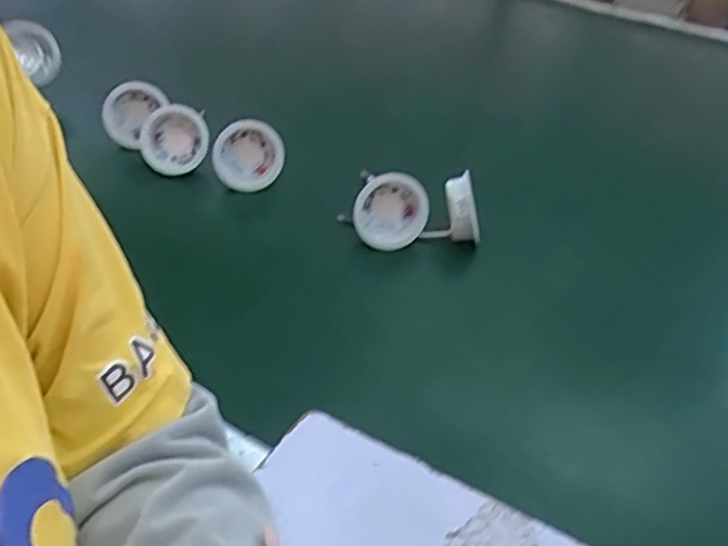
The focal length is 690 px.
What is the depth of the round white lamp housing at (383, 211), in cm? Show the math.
Edges: (415, 178), (365, 244)
True span ≈ 8.4 cm
Span in the image = √((415 − 365)² + (244 − 178)²) = 83 px
Depth = focal length × true span / span in the image = 690 × 8.4 / 83 = 69.8 cm
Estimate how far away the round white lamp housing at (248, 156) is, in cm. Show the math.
Edges: (248, 118), (248, 193)
True span ≈ 8.2 cm
Span in the image = 193 − 118 = 75 px
Depth = focal length × true span / span in the image = 690 × 8.2 / 75 = 75.4 cm
